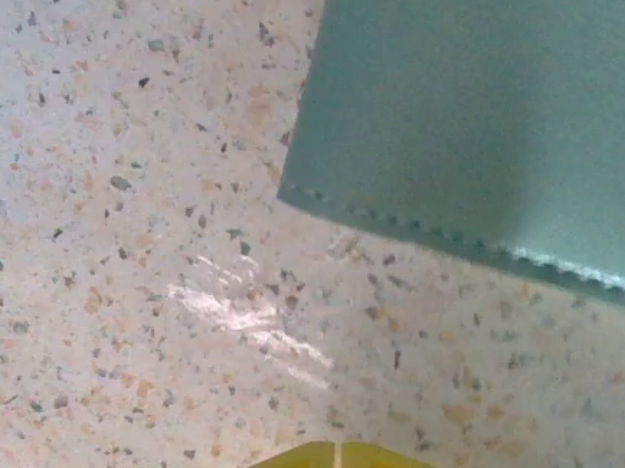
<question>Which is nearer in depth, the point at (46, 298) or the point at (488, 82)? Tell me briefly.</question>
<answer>The point at (488, 82) is the nearer one.</answer>
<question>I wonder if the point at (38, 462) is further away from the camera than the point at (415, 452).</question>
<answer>yes</answer>
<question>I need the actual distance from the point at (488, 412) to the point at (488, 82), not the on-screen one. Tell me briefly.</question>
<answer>Around 5.4 cm.</answer>
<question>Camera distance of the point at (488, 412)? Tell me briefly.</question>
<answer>Roughly 9.3 cm from the viewpoint.</answer>
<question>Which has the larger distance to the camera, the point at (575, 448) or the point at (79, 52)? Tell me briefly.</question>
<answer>The point at (79, 52), it's more distant.</answer>
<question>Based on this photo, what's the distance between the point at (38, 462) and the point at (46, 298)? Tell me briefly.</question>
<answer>I get 4.1 cm.</answer>
